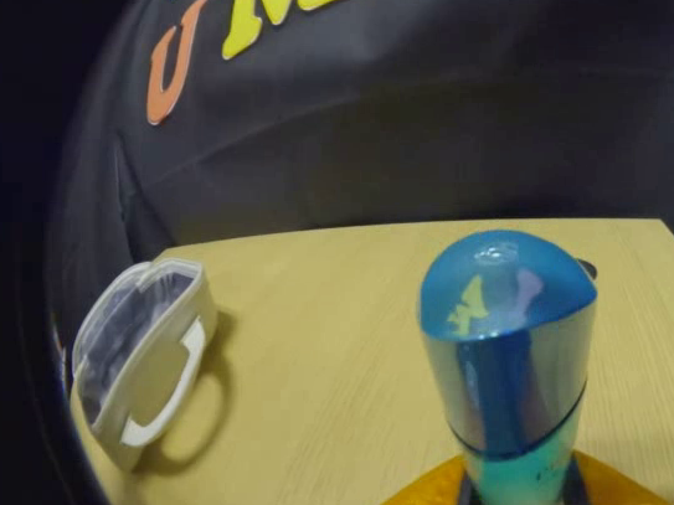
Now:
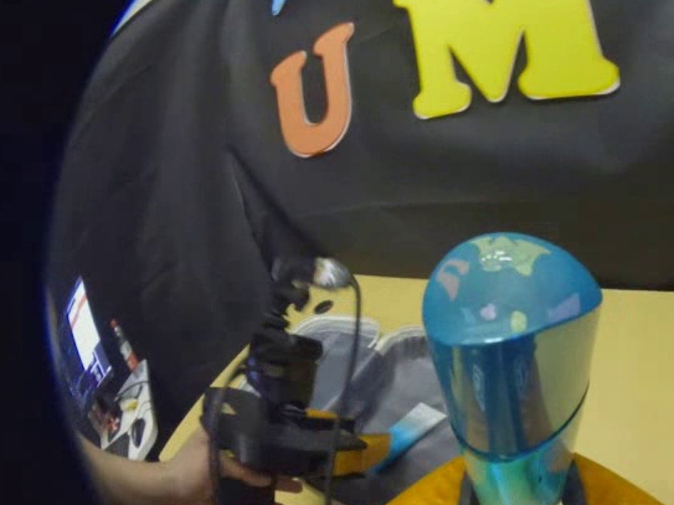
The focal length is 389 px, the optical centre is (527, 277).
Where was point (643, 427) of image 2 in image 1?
[370, 377]
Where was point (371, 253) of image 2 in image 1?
[194, 214]
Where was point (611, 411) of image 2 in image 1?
[335, 354]
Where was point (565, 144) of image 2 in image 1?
[338, 49]
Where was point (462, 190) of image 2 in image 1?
[252, 123]
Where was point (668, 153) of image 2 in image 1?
[445, 33]
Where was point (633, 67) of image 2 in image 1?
out of view
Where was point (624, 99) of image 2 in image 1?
out of view
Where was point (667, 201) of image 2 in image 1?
[453, 93]
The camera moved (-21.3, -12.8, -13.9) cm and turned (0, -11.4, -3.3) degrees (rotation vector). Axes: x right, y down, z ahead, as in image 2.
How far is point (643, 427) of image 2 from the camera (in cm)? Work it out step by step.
Match in image 1: (370, 377)
Lens distortion: too large to triangulate
Depth by eye ≈ 43.2 cm
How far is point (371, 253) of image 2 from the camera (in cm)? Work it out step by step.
Match in image 1: (194, 214)
Lens distortion: too large to triangulate
Depth by eye ≈ 86.4 cm
